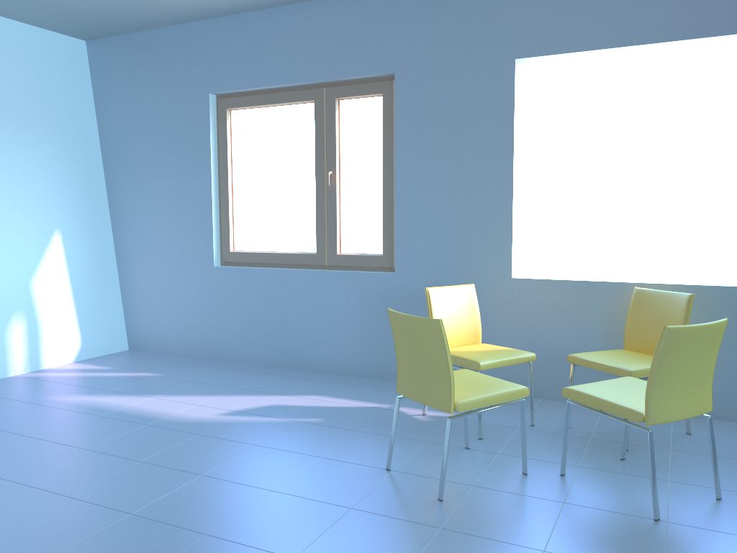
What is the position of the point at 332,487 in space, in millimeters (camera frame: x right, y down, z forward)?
(-146, 846, 2557)

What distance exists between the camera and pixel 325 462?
2.82 metres

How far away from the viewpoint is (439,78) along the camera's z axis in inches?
153

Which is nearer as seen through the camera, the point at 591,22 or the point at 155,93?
the point at 591,22

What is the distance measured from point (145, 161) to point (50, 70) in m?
0.95

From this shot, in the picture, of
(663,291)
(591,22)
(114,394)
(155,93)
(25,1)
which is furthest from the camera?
(155,93)

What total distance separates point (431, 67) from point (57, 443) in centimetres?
292

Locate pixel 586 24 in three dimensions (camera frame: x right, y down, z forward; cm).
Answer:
(119, -138, 349)

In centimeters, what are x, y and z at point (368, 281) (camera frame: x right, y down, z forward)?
(0, 3, 421)

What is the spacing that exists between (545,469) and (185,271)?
3.18m

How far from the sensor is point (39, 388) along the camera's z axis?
4067 millimetres

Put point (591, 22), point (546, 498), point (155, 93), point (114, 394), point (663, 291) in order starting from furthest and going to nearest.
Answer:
point (155, 93), point (114, 394), point (591, 22), point (663, 291), point (546, 498)

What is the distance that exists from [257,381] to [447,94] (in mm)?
2190

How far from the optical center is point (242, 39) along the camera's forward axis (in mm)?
4484

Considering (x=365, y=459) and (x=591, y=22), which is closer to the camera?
(x=365, y=459)

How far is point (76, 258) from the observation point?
4876 millimetres

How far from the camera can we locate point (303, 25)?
168 inches

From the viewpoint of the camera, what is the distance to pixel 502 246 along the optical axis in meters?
3.80

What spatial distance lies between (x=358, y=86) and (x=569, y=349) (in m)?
2.12

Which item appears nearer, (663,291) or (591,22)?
(663,291)

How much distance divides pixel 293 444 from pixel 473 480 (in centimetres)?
90

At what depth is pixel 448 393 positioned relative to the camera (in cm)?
243

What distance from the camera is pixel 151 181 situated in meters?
4.97
